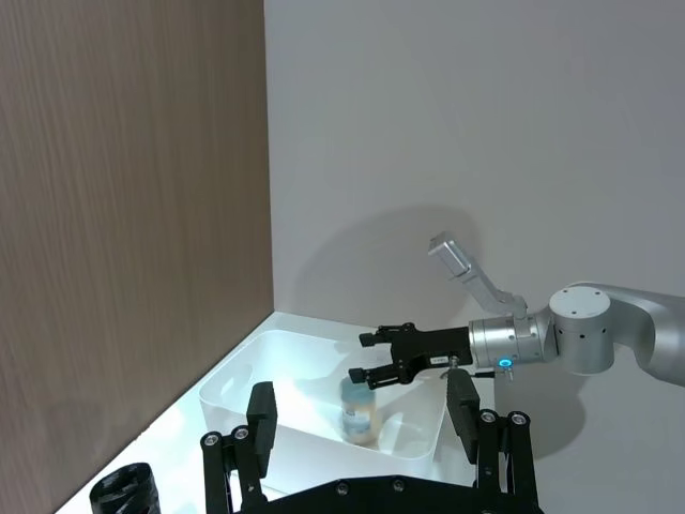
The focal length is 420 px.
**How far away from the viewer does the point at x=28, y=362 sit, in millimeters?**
442 millimetres

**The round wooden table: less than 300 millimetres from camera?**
not visible

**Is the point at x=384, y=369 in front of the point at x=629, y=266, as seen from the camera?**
yes

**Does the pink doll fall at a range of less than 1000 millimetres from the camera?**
pink doll not visible

